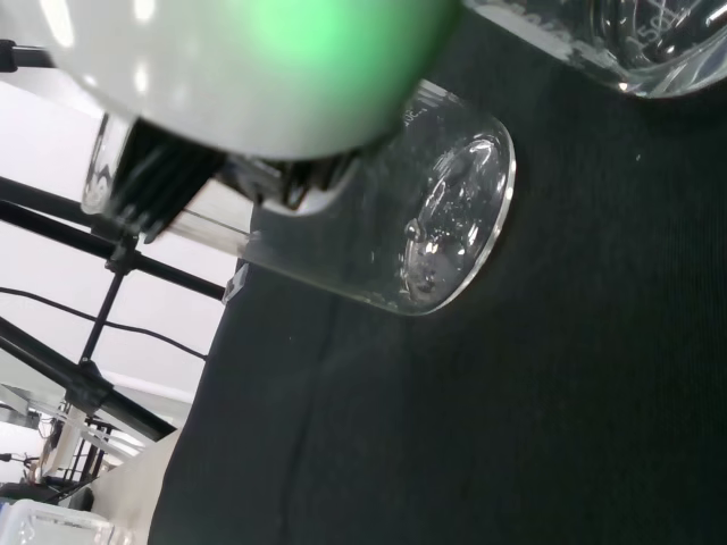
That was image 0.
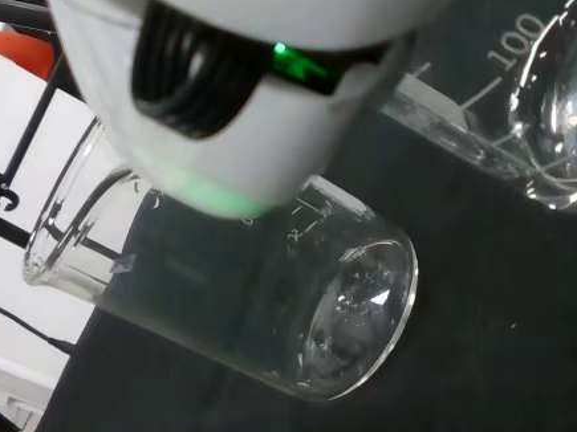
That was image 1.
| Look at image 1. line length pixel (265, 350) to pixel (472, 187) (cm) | 7.8 |
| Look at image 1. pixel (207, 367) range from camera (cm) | 33.5 |
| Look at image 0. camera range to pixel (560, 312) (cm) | 14.3 |
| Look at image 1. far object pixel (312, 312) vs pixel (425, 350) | pixel (312, 312) |
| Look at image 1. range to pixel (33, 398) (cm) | 232.6 |
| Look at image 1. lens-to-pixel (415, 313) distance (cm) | 23.0 |
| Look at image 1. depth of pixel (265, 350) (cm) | 24.2 |
